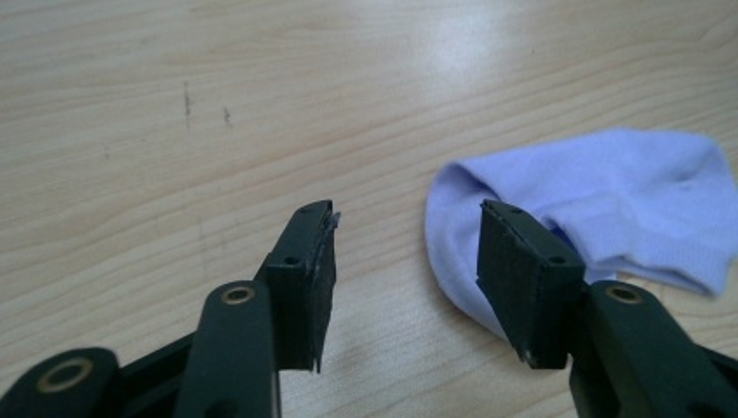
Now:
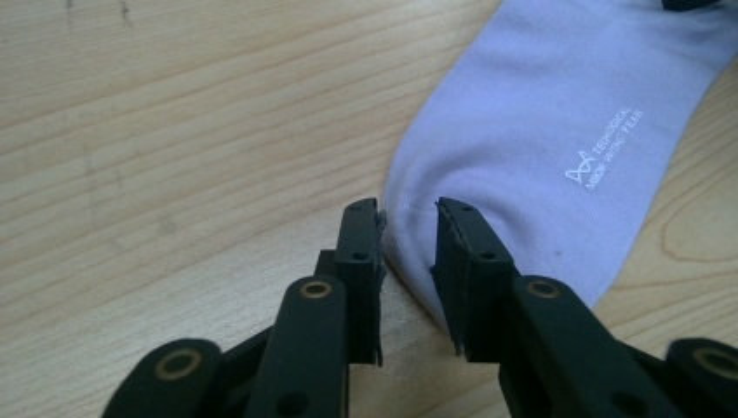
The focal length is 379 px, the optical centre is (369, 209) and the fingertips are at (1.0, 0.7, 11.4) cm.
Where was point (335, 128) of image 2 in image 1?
[387, 204]
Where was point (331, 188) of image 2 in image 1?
[386, 252]
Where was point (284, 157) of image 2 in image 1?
[349, 227]
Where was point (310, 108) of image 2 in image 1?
[368, 189]
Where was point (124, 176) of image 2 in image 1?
[227, 241]
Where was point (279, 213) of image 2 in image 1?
[345, 271]
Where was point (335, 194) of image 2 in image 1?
[389, 256]
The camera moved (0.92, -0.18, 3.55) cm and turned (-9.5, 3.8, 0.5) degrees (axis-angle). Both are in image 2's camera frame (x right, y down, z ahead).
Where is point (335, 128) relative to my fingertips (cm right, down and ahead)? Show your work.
In image 1: (387, 204)
Lens distortion: small
With the camera's turn undone = (387, 204) rotated by (9.5, -3.8, -0.5) degrees = (362, 140)
Disparity in x = 362 - 335 = 27 px
Pixels from centre = 362 - 369 = -7 px
Depth = (focal length * move right - pixels from centre * move ahead) / disparity = (379 * 0.92 - (-7) * 3.55) / 27 = (348.68 - (-24.85)) / 27 = 373.53 / 27 = 13.8 cm
Right of the camera = (x - centre x) * depth / focal length = (335 - 369) * 13.8 / 379 = -1.2 cm
Down from the camera = (y - centre y) * depth / focal length = (128 - 209) * 13.8 / 379 = -2.9 cm
From the fingertips = (right, down, depth) - fingertips = (-1.2, -2.9, 13.8) - (1.0, 0.7, 11.4) = (-2.2, -3.6, 2.4) cm
If I closed now, would that point be between the fingertips? no
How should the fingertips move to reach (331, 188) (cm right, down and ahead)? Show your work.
In image 1: (386, 252)
Lens distortion: small
With the camera's turn undone = (386, 252) rotated by (9.5, -3.8, -0.5) degrees = (361, 189)
Disparity in x = 361 - 331 = 30 px
Pixels from centre = 361 - 369 = -8 px
Depth = (focal length * move right - pixels from centre * move ahead) / disparity = (379 * 0.92 - (-8) * 3.55) / 30 = (348.68 - (-28.4)) / 30 = 377.08 / 30 = 12.6 cm
Right of the camera = (x - centre x) * depth / focal length = (331 - 369) * 12.6 / 379 = -1.3 cm
Down from the camera = (y - centre y) * depth / focal length = (188 - 209) * 12.6 / 379 = -0.7 cm
From the fingertips = (right, down, depth) - fingertips = (-1.3, -0.7, 12.6) - (1.0, 0.7, 11.4) = (-2.3, -1.4, 1.2) cm
If I closed now, would that point be between the fingertips? no
